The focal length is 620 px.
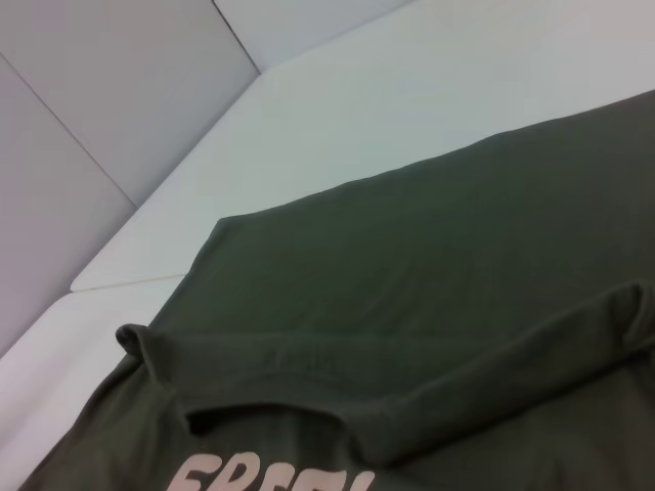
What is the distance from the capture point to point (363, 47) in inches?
38.51

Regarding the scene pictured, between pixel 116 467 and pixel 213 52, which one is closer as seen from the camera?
pixel 116 467

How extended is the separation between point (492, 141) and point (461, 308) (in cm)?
19.6

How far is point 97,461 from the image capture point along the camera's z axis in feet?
1.561

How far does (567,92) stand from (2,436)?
0.626 metres

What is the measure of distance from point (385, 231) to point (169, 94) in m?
0.708

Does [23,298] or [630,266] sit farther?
[23,298]

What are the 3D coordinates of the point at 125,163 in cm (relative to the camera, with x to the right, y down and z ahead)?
(-33.6, -13.5, 100.4)

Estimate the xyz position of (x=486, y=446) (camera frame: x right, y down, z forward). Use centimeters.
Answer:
(7.3, 9.5, 29.7)

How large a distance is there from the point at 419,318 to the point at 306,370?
0.279ft

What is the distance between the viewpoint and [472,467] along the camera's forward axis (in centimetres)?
29.2

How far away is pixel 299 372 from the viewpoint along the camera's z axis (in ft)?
1.390

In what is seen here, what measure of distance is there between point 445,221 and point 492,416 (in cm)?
19.7

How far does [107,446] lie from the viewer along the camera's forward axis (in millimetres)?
486

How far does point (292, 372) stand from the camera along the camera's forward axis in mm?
428

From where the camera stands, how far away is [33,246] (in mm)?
874

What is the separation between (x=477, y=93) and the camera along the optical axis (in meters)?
0.619

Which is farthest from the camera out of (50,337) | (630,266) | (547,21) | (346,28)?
(346,28)

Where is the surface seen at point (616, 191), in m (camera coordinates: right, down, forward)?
(0.177, -0.034, 0.391)

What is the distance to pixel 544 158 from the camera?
0.463m

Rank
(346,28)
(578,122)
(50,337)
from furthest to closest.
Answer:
(346,28) → (50,337) → (578,122)

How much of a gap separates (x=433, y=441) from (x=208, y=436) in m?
0.181

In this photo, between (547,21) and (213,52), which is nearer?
(547,21)
